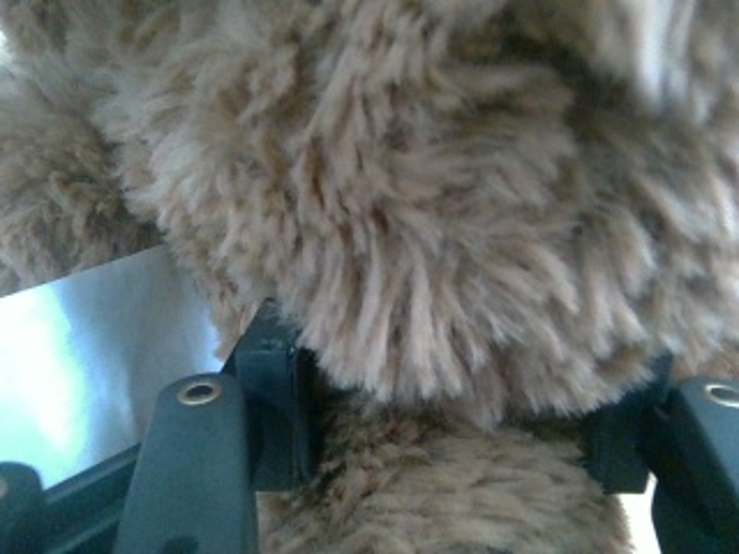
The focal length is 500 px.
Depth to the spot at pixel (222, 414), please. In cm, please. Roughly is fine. 7 centimetres
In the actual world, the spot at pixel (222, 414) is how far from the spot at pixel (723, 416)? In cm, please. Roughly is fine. 6 centimetres
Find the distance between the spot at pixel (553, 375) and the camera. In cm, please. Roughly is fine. 7 centimetres
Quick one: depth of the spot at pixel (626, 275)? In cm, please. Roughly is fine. 6 centimetres
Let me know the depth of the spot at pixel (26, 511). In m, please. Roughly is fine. 0.06 metres
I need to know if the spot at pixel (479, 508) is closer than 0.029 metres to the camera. no
